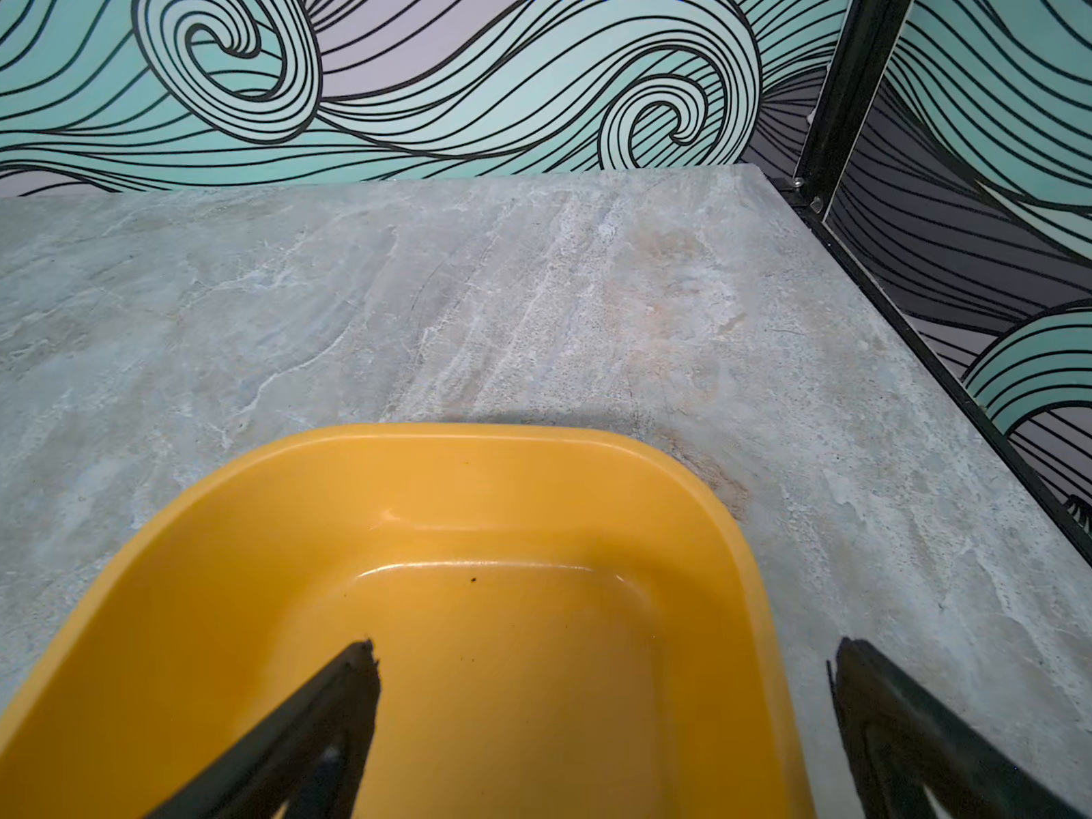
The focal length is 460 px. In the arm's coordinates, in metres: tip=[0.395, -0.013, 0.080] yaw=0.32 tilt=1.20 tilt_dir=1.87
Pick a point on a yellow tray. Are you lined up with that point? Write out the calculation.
Yellow tray: at (542, 572)
Spot straight below the gripper: (587, 733)
Gap right in the image ≈ -0.018 m
Gap up in the image ≈ 0.049 m
Image right, in the arm's axes = (cos(yaw), sin(yaw)) = (cos(0.32), sin(0.32)) = (0.949, 0.315)
Image up, in the arm's axes = (-sin(yaw), cos(yaw)) = (-0.315, 0.949)
Move = gap right × image right + gap up × image up = -0.018 × (0.949, 0.315) + 0.049 × (-0.315, 0.949) = (-0.033, 0.041) m
Goal = tip + move = (0.395, -0.013) + (-0.033, 0.041) = (0.362, 0.028) m
Distance to move = √((-0.033)² + 0.041²) = 0.053 m
Lined up (within 0.02 m)? 0.053 ≥ 0.02, so no
